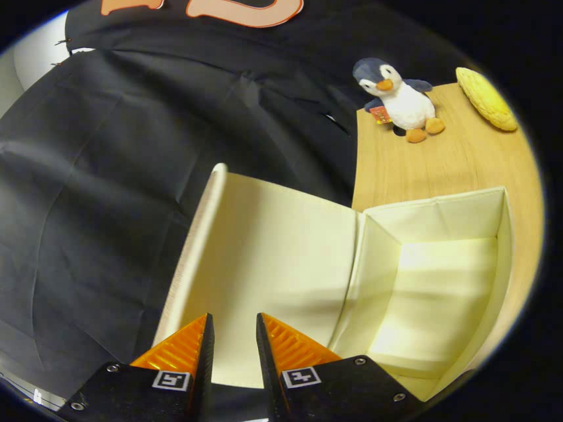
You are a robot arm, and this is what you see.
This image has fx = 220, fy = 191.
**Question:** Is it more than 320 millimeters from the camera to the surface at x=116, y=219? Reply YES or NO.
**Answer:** YES

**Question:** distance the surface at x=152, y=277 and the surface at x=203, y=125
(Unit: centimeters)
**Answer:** About 64.1 centimeters, straight-line.

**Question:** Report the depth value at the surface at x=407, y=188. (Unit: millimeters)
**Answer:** Close to 408 millimeters.

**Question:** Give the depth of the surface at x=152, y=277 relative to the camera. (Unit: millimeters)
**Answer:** Its depth is about 548 millimeters.

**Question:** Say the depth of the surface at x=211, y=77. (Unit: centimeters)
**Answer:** Somewhere near 67.6 centimeters.

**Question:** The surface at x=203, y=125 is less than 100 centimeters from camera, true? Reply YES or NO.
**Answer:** YES

